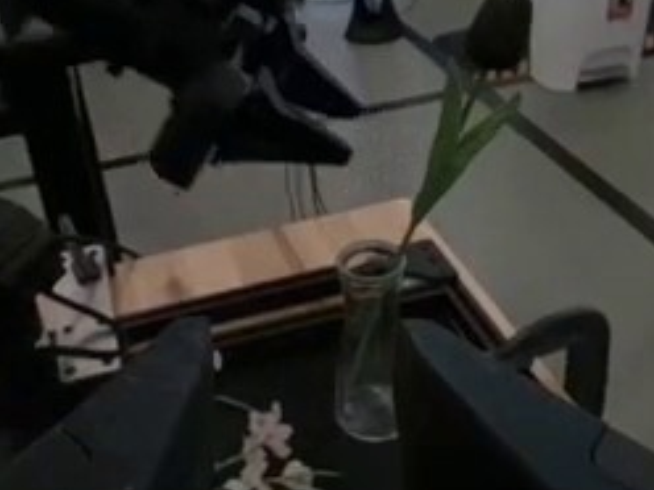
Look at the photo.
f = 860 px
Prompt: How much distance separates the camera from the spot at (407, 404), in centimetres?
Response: 10 centimetres

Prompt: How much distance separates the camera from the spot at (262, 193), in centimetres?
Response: 257 centimetres

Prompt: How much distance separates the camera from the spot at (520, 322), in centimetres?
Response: 205 centimetres

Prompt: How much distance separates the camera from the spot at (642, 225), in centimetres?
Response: 235 centimetres

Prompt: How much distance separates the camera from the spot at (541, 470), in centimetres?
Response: 7 centimetres

